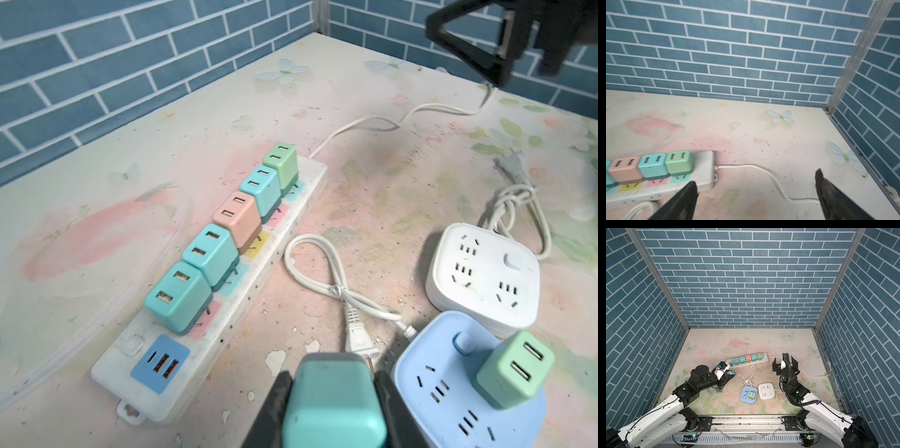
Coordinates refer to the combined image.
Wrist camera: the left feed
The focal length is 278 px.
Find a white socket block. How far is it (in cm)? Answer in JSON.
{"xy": [486, 278], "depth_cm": 27.9}
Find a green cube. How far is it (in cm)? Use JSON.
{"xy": [514, 370], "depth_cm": 18.9}
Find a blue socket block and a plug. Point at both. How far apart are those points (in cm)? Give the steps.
Blue socket block: at (430, 394), depth ≈ 21.9 cm
Plug: at (334, 411), depth ≈ 7.0 cm
Offset in the image plane ≈ 11.3 cm
Depth offset = 21.9 − 7.0 = 14.9 cm
Distance = √(offset in the image plane² + depth offset²) = √(11.3² + 14.9²) = 18.7 cm
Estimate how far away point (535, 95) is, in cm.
60.1
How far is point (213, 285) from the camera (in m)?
0.257
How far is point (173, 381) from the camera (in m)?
0.223
